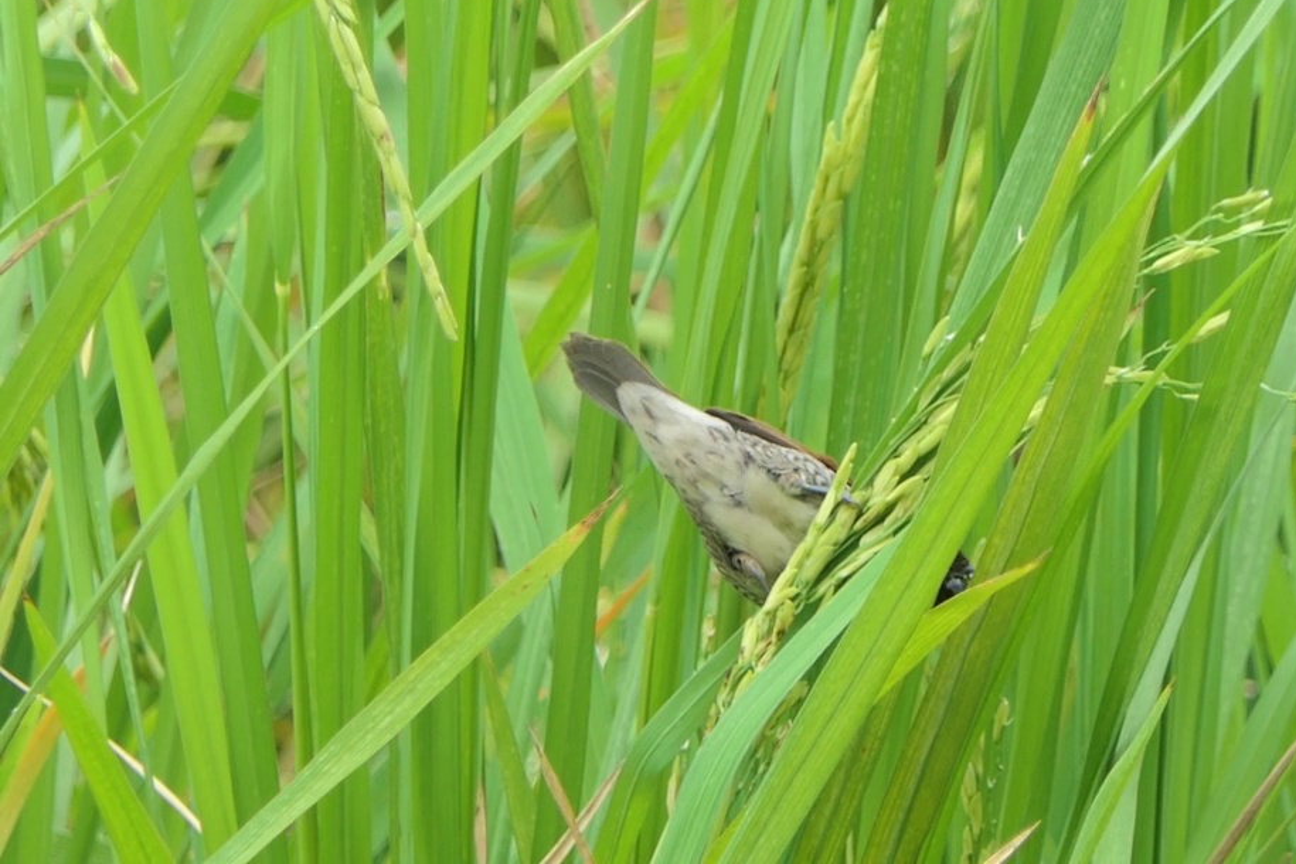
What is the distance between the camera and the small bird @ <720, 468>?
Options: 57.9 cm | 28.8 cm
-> 57.9 cm
